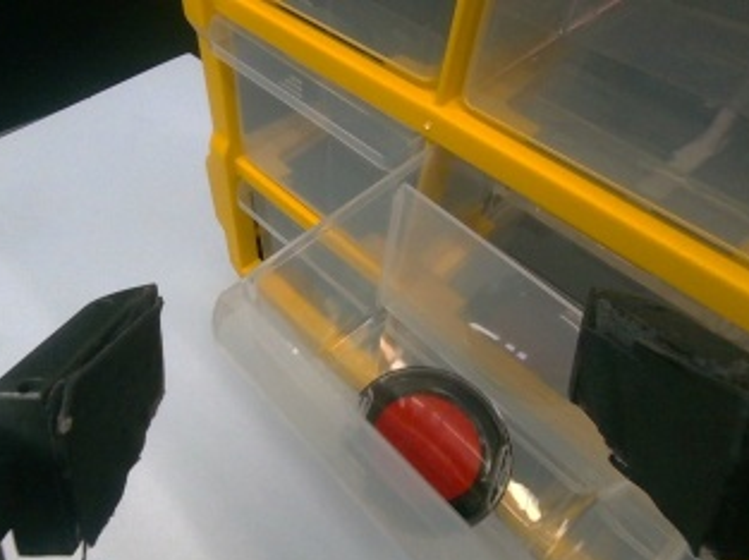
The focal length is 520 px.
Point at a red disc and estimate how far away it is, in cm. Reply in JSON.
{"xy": [422, 424], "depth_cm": 19.5}
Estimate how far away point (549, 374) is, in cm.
17.0
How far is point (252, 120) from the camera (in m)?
0.27
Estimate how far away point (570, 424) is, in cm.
17.5
